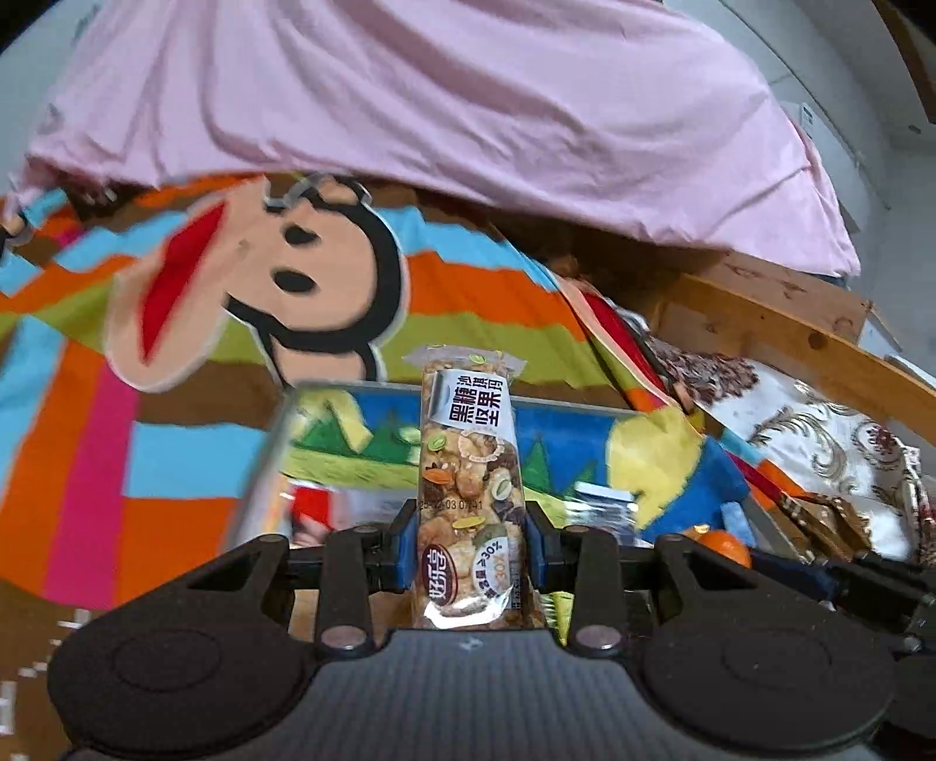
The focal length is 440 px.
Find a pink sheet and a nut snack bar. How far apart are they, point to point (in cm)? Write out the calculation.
Pink sheet: pixel (468, 106), depth ≈ 52.3 cm
Nut snack bar: pixel (468, 469), depth ≈ 14.6 cm
Offset in the image plane ≈ 45.9 cm
Depth offset = 52.3 - 14.6 = 37.7 cm
Straight-line distance = √(offset in the image plane² + depth offset²) = √(45.9² + 37.7²) = 59.4 cm
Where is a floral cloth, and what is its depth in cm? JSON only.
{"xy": [819, 434], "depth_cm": 37.2}
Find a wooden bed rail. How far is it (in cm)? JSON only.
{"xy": [819, 346], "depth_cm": 43.5}
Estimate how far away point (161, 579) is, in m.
0.162
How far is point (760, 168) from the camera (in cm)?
55.9
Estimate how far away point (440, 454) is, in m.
0.149
